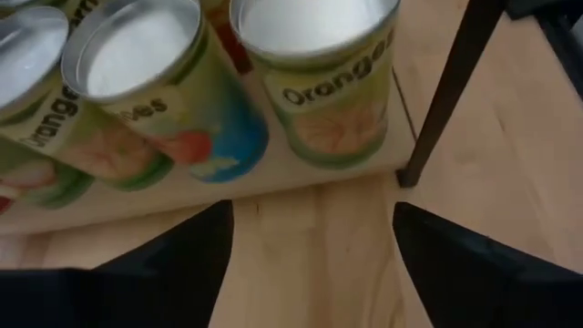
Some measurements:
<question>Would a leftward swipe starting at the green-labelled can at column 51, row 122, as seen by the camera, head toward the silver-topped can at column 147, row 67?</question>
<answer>no</answer>
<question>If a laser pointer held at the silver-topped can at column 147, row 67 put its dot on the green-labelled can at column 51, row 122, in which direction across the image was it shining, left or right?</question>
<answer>left</answer>
